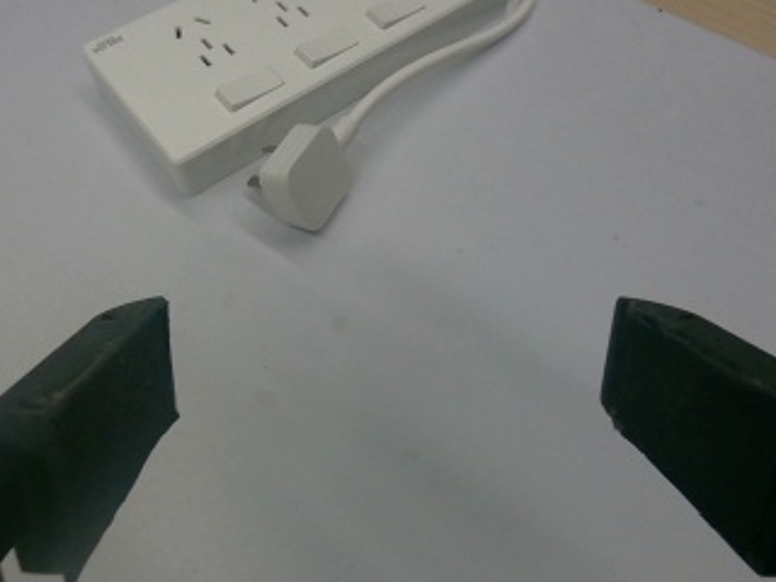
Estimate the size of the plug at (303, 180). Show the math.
Real span ≈ 4.2 cm
Opposite edges: (277, 217), (335, 137)
Span in the image = √((335 - 277)² + (217 - 137)²) = 99 px
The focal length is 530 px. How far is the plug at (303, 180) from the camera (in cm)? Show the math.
Distance = focal length × real span / span in the image = 530 × 4.2 / 99 = 22.5 cm
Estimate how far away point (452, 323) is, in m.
0.221
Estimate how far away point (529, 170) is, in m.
0.255
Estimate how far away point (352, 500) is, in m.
0.190
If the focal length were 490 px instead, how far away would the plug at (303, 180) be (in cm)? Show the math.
Distance = focal length × real span / span in the image = 490 × 4.2 / 99 = 20.8 cm
